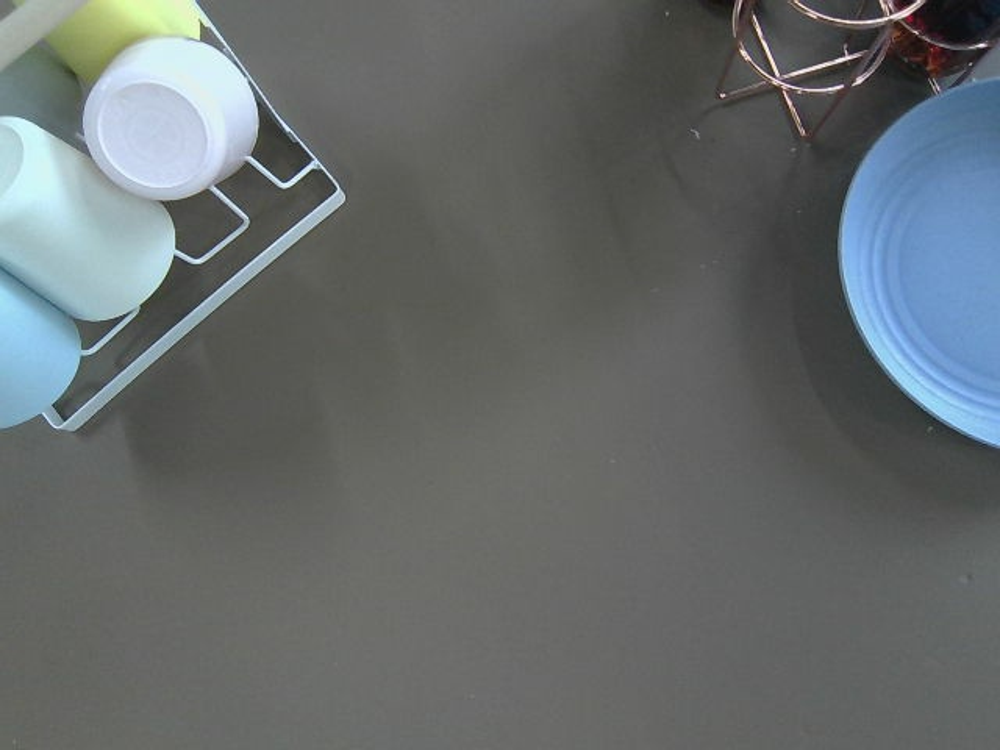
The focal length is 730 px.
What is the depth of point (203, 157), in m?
0.32
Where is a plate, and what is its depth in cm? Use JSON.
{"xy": [922, 207], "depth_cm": 43.7}
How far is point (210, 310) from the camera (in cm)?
46.1
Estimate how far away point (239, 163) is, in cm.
37.6
